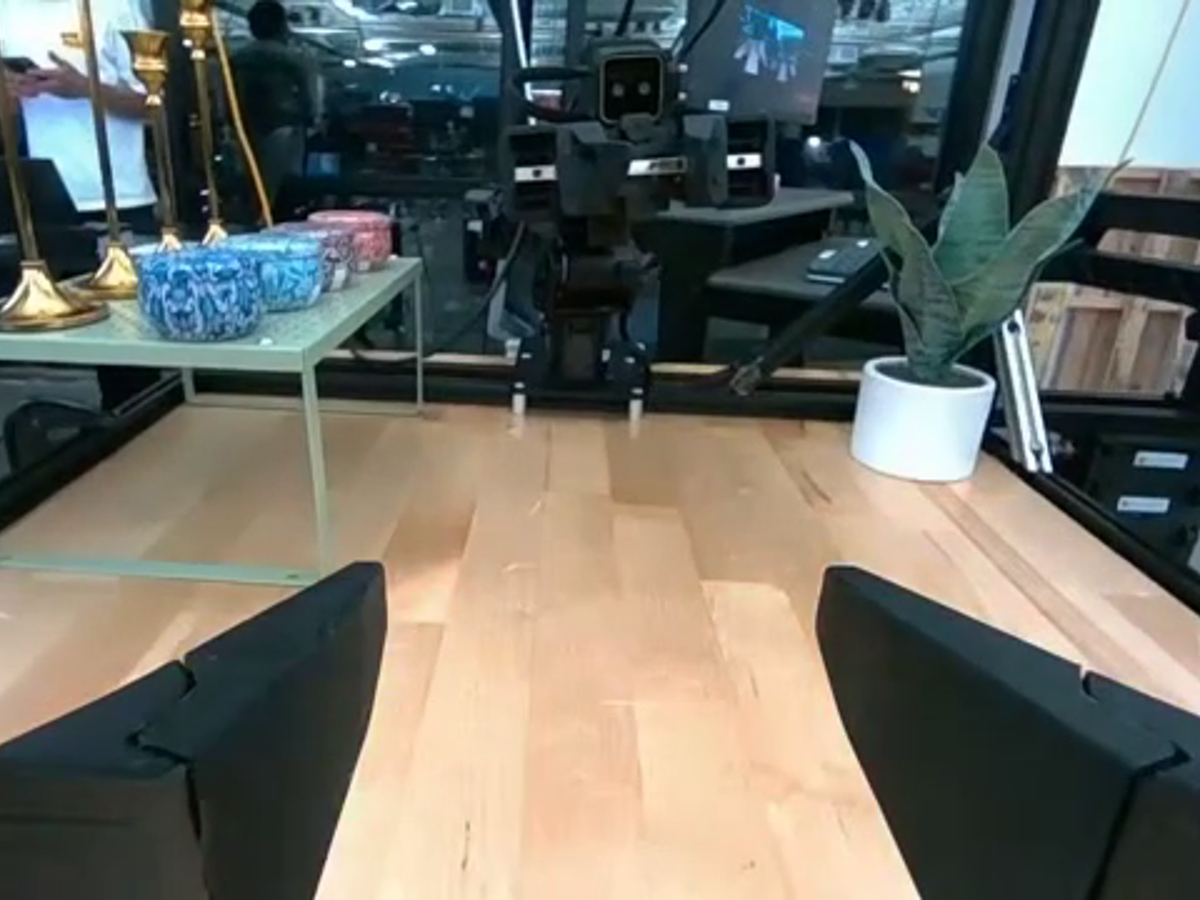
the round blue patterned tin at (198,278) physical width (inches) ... 2.3
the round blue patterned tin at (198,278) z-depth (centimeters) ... 40.4
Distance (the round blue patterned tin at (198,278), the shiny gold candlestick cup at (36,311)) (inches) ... 3.8
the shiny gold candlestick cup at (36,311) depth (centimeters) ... 42.3
